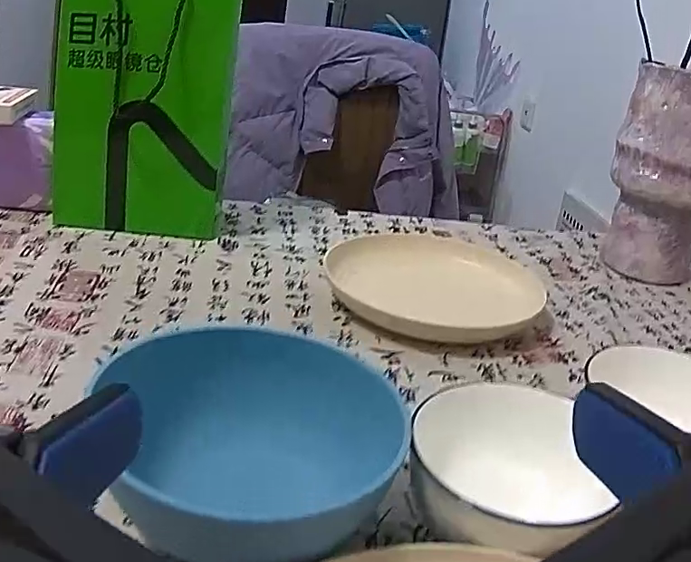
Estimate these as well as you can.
[request] Who's farther from the camera here, the point at (36, 17) or the point at (363, 227)?
[reply] The point at (36, 17)
[request] Is the point at (178, 350) less than 800 millimetres away from where the picture was taken? Return a boolean.
[reply] True
[request] depth of the point at (485, 479)
Report lengths in millimeters.
[reply] 368 millimetres
